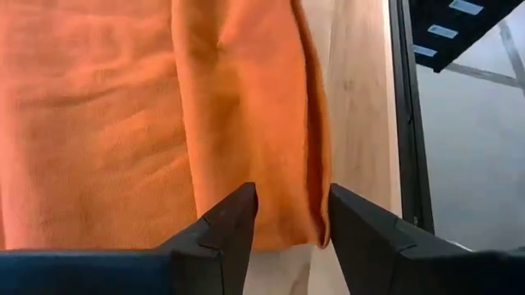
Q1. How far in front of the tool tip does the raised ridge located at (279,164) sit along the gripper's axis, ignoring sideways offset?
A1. Around 3.0cm to go.

